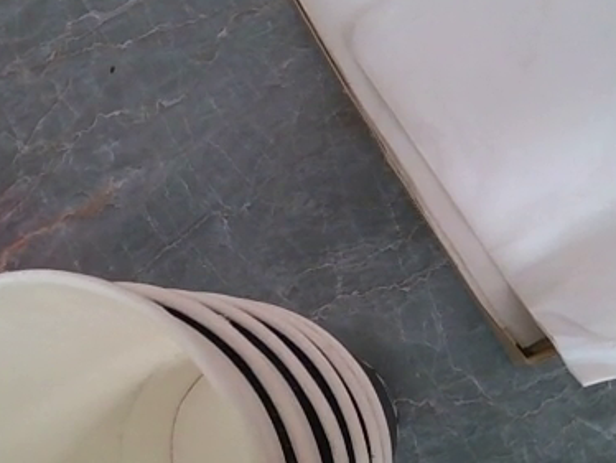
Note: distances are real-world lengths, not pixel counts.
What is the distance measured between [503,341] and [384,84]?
11.6 centimetres

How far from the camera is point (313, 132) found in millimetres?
311

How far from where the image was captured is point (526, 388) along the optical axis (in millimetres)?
270

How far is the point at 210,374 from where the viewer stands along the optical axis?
0.096 meters

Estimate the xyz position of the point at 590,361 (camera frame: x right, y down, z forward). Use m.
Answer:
(0.090, 0.042, 0.205)

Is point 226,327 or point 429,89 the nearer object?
point 226,327

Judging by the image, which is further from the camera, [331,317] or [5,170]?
[5,170]

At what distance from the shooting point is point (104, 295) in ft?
0.365

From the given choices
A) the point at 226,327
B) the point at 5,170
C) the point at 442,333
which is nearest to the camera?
the point at 226,327

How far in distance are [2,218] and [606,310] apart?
29.1 centimetres

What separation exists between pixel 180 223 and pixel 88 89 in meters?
0.092

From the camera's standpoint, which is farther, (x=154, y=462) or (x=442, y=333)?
(x=442, y=333)

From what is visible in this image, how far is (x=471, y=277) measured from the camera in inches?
10.19

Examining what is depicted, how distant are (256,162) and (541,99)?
12.9 centimetres

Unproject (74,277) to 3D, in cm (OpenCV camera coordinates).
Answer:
(-4.1, 0.8, 11.1)

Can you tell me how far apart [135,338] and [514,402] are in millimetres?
185

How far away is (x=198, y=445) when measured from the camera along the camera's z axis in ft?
0.567

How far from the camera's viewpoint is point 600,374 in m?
0.202

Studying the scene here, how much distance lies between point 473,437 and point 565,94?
0.474 feet

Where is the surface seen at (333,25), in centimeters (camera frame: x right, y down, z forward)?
(1.1, -8.8, 28.5)

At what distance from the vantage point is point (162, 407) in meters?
0.168

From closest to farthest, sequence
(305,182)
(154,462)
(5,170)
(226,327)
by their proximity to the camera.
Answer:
(226,327), (154,462), (305,182), (5,170)

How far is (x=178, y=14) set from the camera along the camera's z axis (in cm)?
33.8
